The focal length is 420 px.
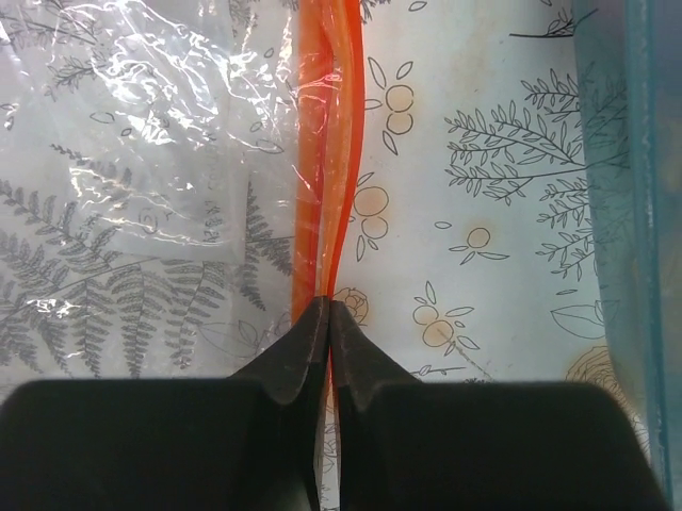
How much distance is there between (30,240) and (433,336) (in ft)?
0.54

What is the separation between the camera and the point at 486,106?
0.467 feet

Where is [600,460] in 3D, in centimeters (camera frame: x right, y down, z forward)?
(1.9, 1.4, 2.9)

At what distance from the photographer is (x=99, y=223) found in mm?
158

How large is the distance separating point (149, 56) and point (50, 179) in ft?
0.20

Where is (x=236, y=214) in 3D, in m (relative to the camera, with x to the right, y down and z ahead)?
(-0.036, -0.017, 0.156)

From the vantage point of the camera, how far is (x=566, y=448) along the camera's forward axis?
2.9 centimetres

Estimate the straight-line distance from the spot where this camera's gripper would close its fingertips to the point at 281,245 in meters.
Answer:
0.03

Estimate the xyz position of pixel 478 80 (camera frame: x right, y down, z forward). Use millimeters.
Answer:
(49, -60, 140)

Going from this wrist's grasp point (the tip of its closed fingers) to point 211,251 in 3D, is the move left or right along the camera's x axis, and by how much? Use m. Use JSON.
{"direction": "left", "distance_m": 0.045}

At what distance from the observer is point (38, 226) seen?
0.16 m

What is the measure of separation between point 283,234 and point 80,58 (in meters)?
0.09

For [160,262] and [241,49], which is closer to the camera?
[241,49]

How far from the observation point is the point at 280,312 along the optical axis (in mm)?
168

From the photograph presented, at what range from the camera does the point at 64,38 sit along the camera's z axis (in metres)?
0.14

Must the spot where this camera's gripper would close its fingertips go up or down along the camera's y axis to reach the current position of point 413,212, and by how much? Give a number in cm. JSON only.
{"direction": "up", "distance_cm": 3.5}

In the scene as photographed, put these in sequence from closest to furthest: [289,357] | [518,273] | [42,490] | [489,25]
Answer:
[42,490], [289,357], [489,25], [518,273]

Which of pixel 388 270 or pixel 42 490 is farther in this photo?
pixel 388 270

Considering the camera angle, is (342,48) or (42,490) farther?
(342,48)

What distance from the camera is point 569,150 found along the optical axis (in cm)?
14.6

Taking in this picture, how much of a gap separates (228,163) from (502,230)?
0.340ft

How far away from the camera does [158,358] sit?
0.18 m

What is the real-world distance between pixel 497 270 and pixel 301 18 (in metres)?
0.11

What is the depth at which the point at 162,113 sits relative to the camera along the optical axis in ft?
0.48

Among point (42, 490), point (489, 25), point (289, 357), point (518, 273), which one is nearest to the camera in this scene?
point (42, 490)

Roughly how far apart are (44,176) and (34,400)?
0.15 meters

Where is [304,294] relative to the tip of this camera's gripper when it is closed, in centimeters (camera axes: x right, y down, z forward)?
(-1.0, -0.4, 1.6)
